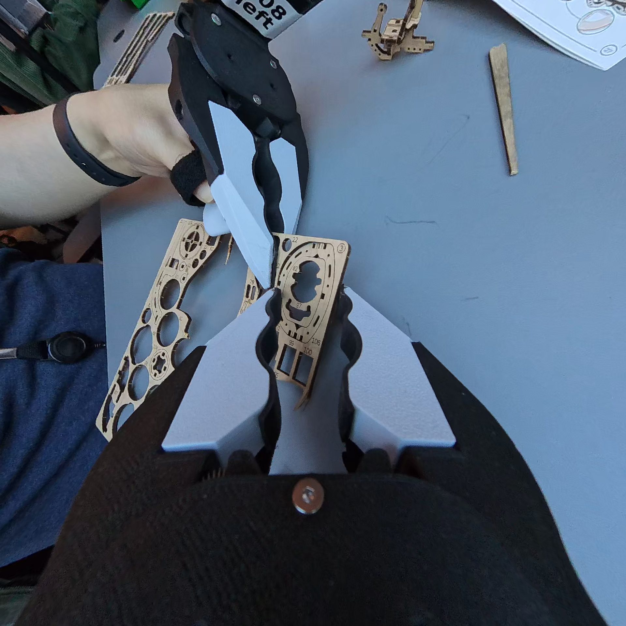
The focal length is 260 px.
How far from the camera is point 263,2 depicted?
5.79 inches

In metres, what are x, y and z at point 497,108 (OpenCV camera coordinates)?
(0.107, -0.118, 0.152)

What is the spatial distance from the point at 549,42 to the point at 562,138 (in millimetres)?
66

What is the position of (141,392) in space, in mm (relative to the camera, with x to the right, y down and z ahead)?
(-131, 61, 200)

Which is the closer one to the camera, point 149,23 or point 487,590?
point 487,590

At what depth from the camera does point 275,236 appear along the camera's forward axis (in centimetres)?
16.0

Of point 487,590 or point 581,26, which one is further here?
point 581,26

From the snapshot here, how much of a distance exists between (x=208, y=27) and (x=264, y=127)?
0.168ft

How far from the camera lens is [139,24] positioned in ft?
1.749

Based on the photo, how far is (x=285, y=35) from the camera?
271 mm

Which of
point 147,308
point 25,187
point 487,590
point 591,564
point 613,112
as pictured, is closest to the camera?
point 487,590

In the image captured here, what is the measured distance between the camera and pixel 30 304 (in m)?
0.245

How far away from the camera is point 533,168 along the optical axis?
0.134 m

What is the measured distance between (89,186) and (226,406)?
0.981 feet

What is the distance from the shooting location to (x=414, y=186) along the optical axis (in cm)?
15.9

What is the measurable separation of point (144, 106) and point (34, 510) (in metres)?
0.349

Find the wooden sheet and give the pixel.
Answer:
[315, 281]

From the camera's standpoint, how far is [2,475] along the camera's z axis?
0.204 metres
